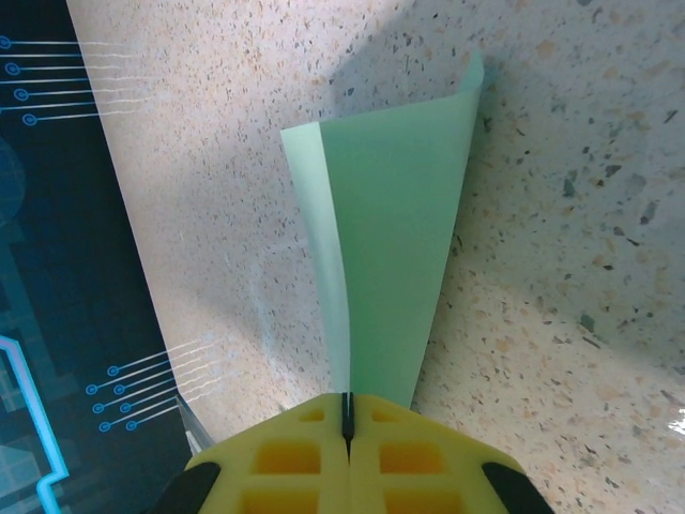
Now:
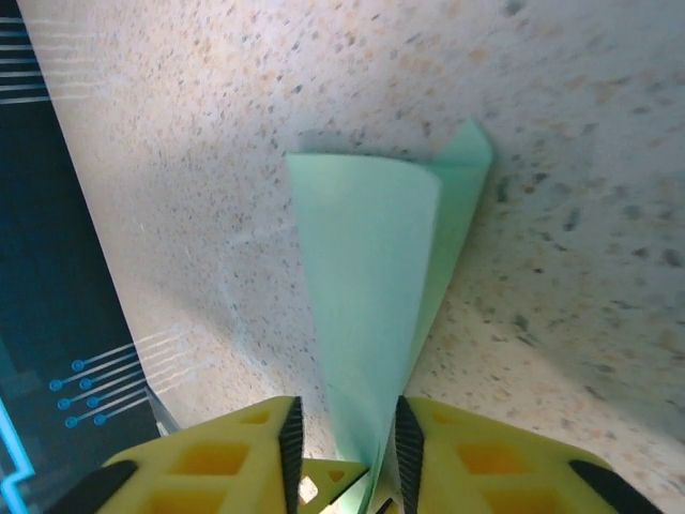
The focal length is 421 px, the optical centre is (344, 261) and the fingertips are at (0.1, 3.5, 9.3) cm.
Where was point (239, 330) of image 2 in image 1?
[276, 336]
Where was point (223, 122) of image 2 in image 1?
[270, 128]
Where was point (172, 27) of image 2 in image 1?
[223, 38]
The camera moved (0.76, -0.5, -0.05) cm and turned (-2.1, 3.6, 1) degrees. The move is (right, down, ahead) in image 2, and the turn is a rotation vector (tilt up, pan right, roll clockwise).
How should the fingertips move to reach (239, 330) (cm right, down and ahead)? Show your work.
In image 1: (276, 336)
Lens distortion: small, but the point shifts too little to triangulate reliably
Estimated depth ≈ 26.4 cm
Right of the camera = (x - centre x) * depth / focal length = (239 - 344) * 26.4 / 421 = -6.6 cm
Down from the camera = (y - centre y) * depth / focal length = (330 - 261) * 26.4 / 421 = 4.3 cm
Offset = (right, down, depth) - fingertips = (-6.6, 4.3, 26.4) - (0.1, 3.5, 9.3) = (-6.7, 0.8, 17.1) cm
Would the fingertips close on that exact spot? no
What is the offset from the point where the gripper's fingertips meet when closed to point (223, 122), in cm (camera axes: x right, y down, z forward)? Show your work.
In image 1: (270, 128)
Lens distortion: small
Without the rotation = (270, 128) rotated by (2.1, -3.6, -1) degrees = (239, 110)
Shift in x = 239 - 223 = 16 px
Pixels from centre = 239 - 344 = -105 px
Depth = (focal length * move right - pixels from centre * move ahead) / shift = (421 * 0.76 - (-105) * (-0.05)) / 16 = (319.96 - 5.25) / 16 = 314.71 / 16 = 19.7 cm
Right of the camera = (x - centre x) * depth / focal length = (223 - 344) * 19.7 / 421 = -5.7 cm
Down from the camera = (y - centre y) * depth / focal length = (122 - 261) * 19.7 / 421 = -6.5 cm
Offset = (right, down, depth) - fingertips = (-5.7, -6.5, 19.7) - (0.1, 3.5, 9.3) = (-5.8, -10.0, 10.4) cm
Would the fingertips close on that exact spot? no
